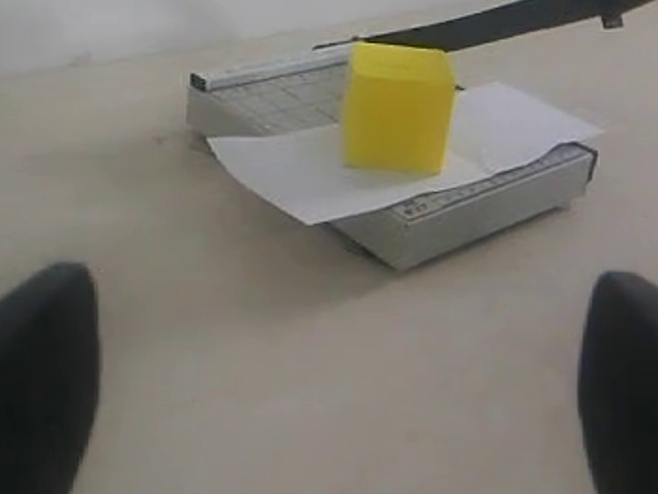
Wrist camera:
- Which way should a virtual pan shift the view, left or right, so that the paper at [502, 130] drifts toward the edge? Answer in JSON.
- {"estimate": "left"}
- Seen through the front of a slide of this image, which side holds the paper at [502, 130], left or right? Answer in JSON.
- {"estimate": "right"}
